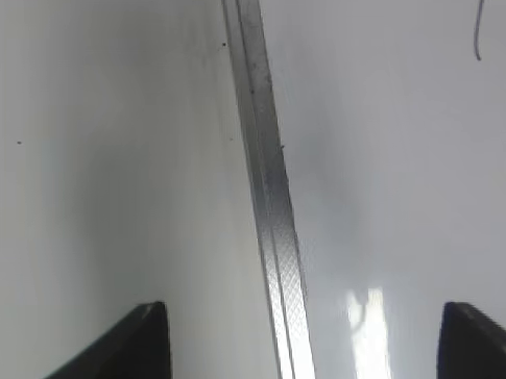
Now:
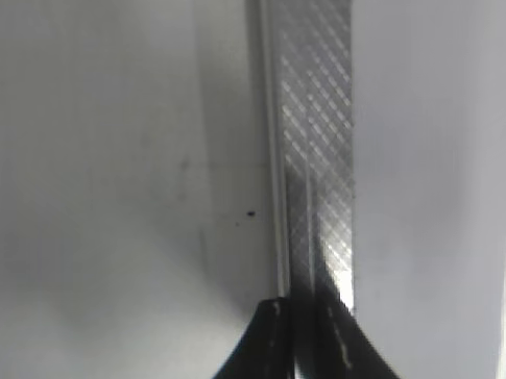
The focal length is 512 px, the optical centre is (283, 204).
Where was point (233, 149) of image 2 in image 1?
[210, 7]
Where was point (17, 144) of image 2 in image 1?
[128, 9]
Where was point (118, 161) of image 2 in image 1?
[164, 14]
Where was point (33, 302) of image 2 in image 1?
[131, 78]
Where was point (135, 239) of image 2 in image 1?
[171, 48]
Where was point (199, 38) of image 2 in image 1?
out of view
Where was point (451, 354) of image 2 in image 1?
[330, 111]
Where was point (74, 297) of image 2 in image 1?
[147, 76]
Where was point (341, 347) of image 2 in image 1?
on the gripper
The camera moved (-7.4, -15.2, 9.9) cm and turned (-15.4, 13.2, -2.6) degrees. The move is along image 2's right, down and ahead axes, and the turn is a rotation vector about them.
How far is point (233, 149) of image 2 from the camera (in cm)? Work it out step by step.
Same point in image 1: (210, 7)
Lens distortion: small
Corrected for the turn = (210, 7) rotated by (15.4, -13.2, 2.6) degrees = (74, -203)
Disparity in y = -203 − 149 = -352 px
Pixels from centre = -203 − 204 = -407 px
Depth = (focal length × move down − pixels from centre × move ahead) ÷ disparity = (512 × (-15.2) − (-407) × 9.9) ÷ (-352) = (-7782.4 − (-4029.3)) ÷ (-352) = -3753.1 ÷ (-352) = 10.7 cm
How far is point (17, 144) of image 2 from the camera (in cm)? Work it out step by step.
Same point in image 1: (128, 9)
Lens distortion: small
Corrected for the turn = (128, 9) rotated by (15.4, -13.2, 2.6) degrees = (-40, -221)
Disparity in y = -221 − 144 = -365 px
Pixels from centre = -221 − 204 = -425 px
Depth = (focal length × move down − pixels from centre × move ahead) ÷ disparity = (512 × (-15.2) − (-425) × 9.9) ÷ (-365) = (-7782.4 − (-4207.5)) ÷ (-365) = -3574.9 ÷ (-365) = 9.8 cm
